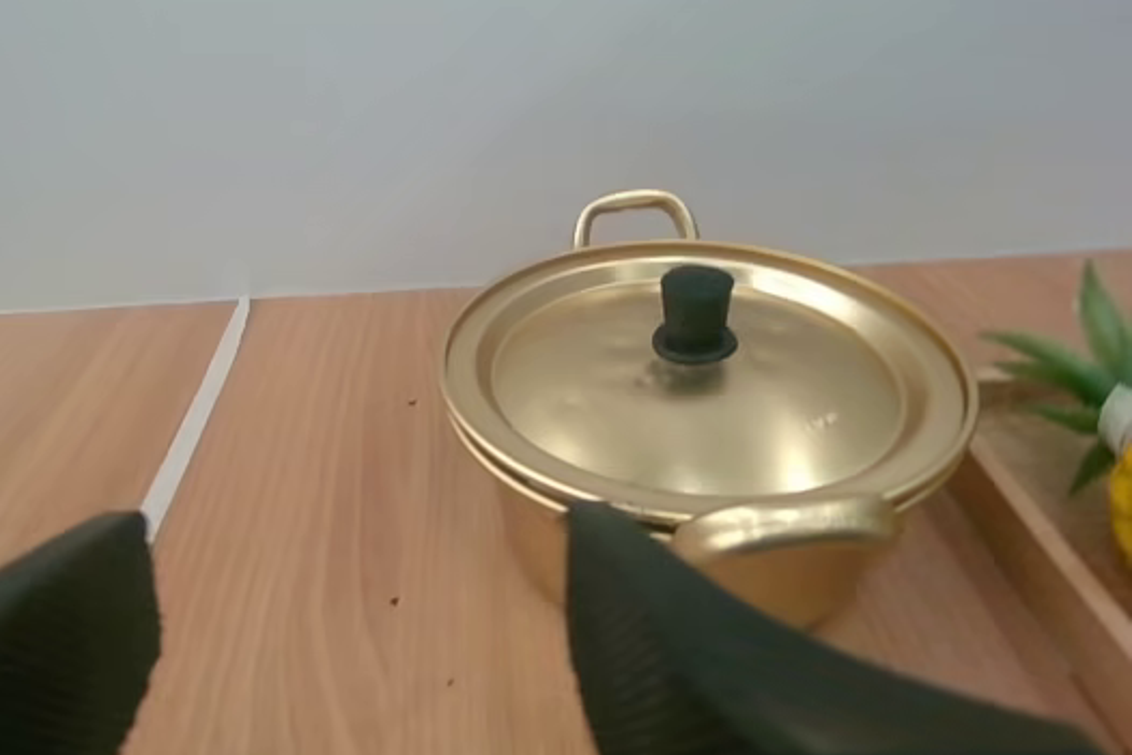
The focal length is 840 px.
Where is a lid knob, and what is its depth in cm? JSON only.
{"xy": [694, 338], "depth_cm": 27.1}
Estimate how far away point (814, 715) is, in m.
0.063
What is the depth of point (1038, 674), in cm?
25.1
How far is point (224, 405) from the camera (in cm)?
40.7
